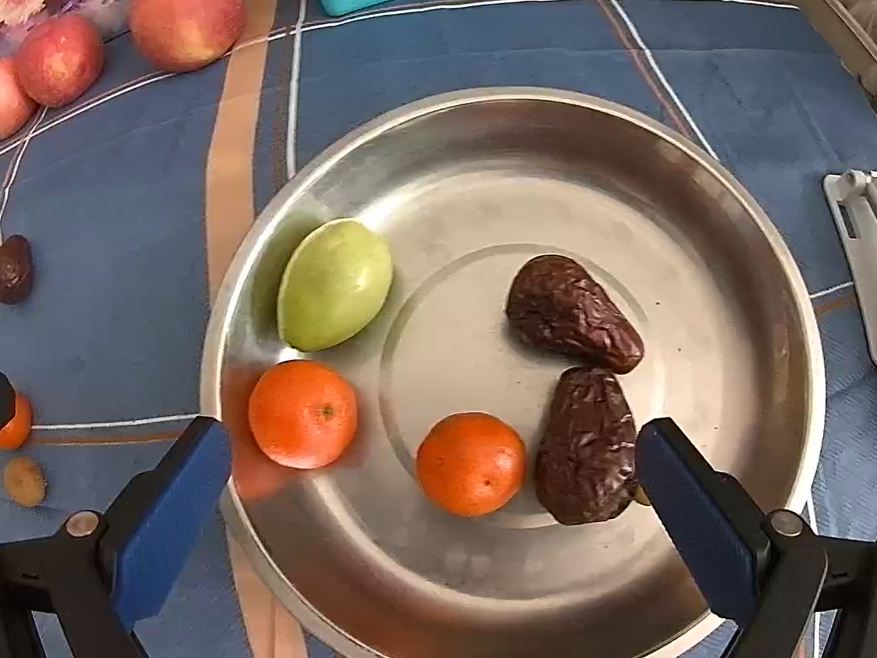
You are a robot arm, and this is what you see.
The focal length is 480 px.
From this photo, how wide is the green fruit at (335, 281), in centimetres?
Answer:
3.7 centimetres
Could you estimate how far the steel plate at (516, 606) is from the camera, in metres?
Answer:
0.141 metres
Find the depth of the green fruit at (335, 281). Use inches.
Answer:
6.4 inches
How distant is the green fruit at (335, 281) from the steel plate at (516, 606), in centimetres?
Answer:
13.4 centimetres
